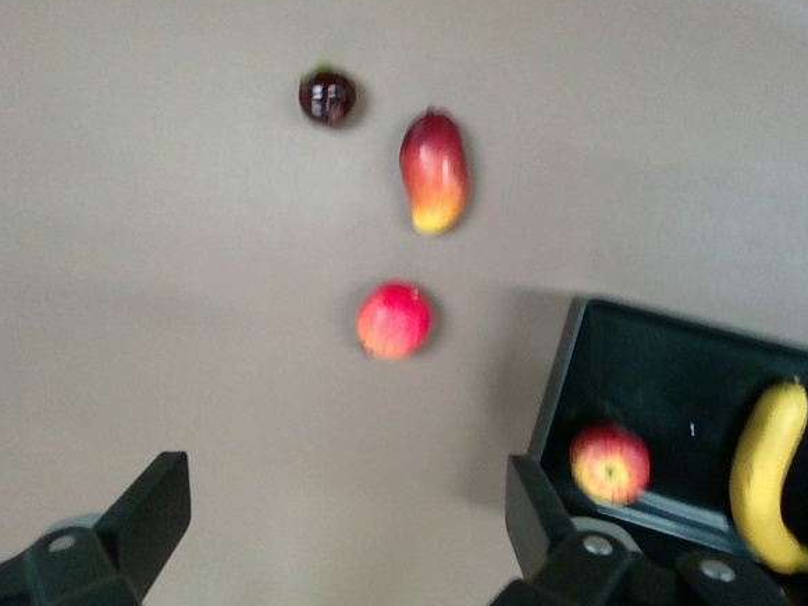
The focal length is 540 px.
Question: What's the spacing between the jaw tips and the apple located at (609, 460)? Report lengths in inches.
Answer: 17.1in

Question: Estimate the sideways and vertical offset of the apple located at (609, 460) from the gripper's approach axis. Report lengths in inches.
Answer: 9.0in right, then 5.6in down

